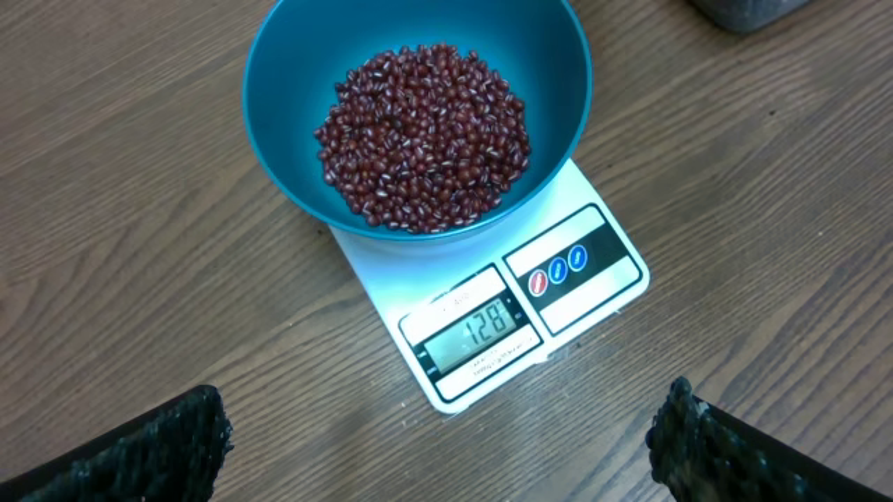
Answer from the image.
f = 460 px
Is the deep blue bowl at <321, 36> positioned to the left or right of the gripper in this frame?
left
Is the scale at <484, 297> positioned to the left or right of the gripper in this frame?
right
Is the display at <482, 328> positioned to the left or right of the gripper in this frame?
right
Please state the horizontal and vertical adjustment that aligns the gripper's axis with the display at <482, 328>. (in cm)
2.0 right / 8.4 down
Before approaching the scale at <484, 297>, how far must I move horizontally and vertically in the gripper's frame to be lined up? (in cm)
2.2 right / 7.0 down
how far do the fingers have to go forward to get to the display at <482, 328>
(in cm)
14.8
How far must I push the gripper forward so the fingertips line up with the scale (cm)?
15.8
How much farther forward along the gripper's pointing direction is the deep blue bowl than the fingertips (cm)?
21.4
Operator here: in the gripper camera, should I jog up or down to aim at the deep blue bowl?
up
